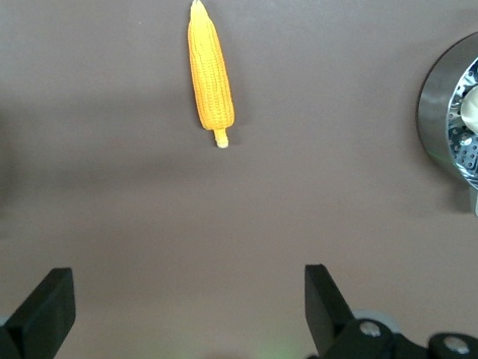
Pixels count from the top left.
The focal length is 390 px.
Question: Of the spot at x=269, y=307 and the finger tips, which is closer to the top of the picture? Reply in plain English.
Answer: The finger tips are closer to the top edge than the spot at x=269, y=307.

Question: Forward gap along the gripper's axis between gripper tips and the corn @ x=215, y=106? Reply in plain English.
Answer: Along the gripper's pointing direction, the corn @ x=215, y=106 lies ahead of the fingertips by 38.2 cm.

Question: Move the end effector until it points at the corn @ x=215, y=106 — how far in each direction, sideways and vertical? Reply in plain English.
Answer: To face the corn @ x=215, y=106 head-on, the hand should translate 1.3 cm right and 4.5 cm up.

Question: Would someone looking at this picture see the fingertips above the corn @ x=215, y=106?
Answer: No.

